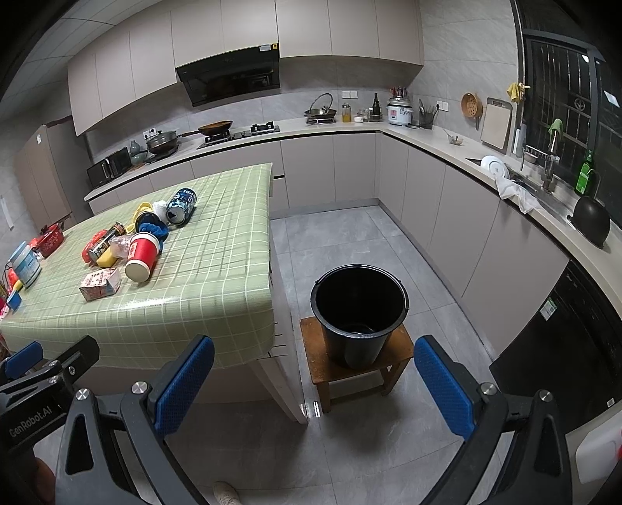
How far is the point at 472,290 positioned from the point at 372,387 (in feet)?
2.595

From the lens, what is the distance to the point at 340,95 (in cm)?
200.7

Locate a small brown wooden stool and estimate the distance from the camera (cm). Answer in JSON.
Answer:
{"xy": [322, 373], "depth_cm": 70.9}

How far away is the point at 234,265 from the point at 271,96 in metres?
2.305

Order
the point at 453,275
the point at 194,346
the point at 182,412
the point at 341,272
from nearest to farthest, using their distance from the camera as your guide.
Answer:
1. the point at 182,412
2. the point at 194,346
3. the point at 341,272
4. the point at 453,275

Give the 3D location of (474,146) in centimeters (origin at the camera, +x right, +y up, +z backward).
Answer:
(115.8, 87.2, -126.5)

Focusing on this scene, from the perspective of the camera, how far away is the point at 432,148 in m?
1.188

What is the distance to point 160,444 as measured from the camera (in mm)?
43

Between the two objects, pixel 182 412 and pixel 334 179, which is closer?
pixel 182 412

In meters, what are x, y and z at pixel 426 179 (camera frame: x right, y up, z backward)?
(0.743, 0.579, -1.369)

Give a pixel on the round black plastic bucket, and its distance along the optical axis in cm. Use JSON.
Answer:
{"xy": [359, 310], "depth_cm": 76.2}

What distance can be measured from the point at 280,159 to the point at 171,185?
1.014 meters

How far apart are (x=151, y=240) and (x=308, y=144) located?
173.8 centimetres

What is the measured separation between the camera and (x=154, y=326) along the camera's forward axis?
334 millimetres

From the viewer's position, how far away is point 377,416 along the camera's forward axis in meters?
0.927

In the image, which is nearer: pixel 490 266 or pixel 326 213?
pixel 490 266

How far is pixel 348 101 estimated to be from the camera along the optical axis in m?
2.062

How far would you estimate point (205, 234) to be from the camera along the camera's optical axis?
1.617ft

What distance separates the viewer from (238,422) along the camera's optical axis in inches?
36.94
